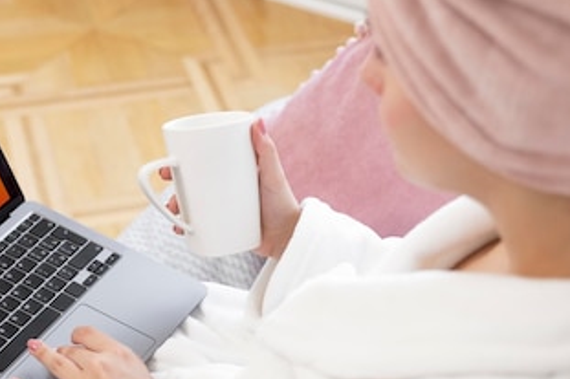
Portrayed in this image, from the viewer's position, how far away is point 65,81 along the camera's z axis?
9.73ft

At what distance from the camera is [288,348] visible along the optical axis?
3.72 ft

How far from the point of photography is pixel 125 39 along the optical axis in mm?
3115

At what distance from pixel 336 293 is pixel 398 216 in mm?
623

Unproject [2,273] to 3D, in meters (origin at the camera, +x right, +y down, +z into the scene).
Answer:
(-0.31, 0.09, 1.53)

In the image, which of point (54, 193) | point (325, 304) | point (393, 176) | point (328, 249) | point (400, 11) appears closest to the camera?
point (400, 11)

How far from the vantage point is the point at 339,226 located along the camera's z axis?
1.45 meters

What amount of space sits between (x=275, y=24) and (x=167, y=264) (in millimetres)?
1541

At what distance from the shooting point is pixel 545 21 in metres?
0.88

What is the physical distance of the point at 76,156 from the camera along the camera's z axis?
2.74 m

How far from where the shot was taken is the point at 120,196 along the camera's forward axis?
264 centimetres

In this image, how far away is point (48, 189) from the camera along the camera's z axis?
265 centimetres

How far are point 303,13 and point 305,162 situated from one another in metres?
1.49

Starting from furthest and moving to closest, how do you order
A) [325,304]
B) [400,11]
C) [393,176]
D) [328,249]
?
[393,176]
[328,249]
[325,304]
[400,11]

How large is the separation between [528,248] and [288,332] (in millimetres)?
217

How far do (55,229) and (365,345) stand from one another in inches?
25.3

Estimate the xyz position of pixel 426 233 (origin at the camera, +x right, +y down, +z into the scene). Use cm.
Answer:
(12, 4, 120)

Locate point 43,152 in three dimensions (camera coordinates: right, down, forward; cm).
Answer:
(-47, -7, 274)

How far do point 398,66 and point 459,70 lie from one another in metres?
0.05

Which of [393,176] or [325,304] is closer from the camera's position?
[325,304]

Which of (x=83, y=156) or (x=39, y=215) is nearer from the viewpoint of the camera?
(x=39, y=215)

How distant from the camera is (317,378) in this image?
1105 millimetres

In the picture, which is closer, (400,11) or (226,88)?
(400,11)
